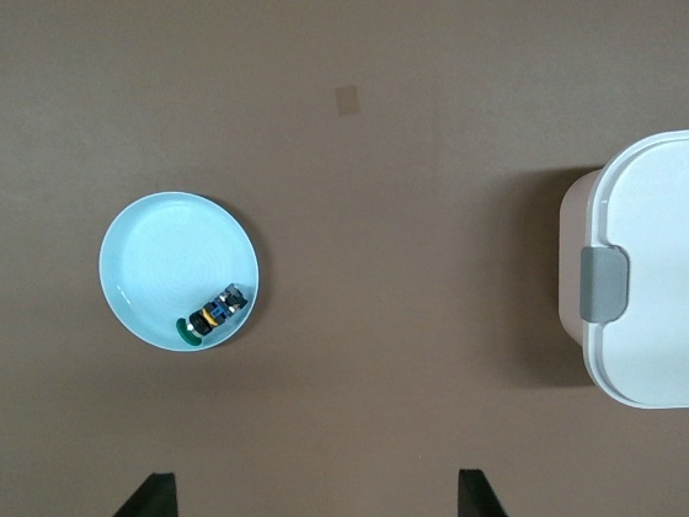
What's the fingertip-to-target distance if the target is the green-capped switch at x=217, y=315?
approx 39.6 centimeters

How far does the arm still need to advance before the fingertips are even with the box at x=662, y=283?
I'd say 24.8 centimeters.

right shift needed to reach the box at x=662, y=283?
Yes

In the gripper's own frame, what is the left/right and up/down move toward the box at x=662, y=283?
It's 27.7 centimeters right and 5.4 centimeters up.

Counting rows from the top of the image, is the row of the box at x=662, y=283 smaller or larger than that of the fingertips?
The row number is smaller for the box at x=662, y=283.

